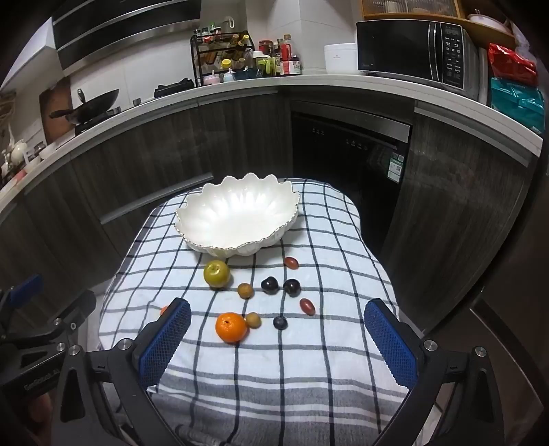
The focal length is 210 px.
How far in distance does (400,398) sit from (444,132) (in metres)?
0.519

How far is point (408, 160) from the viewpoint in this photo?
1.496 ft

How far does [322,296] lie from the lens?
33.2 centimetres

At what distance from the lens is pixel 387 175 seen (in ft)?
1.784

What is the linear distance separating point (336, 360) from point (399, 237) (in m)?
0.492

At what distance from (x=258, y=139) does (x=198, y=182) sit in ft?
1.103

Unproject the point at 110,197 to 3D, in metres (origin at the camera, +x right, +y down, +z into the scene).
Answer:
(-0.718, -0.167, 0.687)

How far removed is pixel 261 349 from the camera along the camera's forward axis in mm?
270

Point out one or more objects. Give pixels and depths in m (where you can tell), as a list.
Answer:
- white scalloped bowl (237, 215): 0.522 m
- microwave (415, 51)
- green apple (217, 273): 0.342 m
- checked cloth (326, 274): 0.364 m
- dishwasher (349, 154): 0.655 m
- blueberry (280, 323): 0.293 m

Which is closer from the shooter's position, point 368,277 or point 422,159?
point 368,277

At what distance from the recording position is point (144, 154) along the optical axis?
678 millimetres

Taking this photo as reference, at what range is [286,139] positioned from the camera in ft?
3.122

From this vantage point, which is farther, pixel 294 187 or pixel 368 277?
pixel 294 187

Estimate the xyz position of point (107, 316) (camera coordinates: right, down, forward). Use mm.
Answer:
(-342, 160, 301)

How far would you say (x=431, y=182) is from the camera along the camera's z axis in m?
0.415

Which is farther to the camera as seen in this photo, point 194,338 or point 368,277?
point 368,277

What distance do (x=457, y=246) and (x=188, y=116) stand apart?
999 mm

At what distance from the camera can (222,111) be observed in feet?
2.433
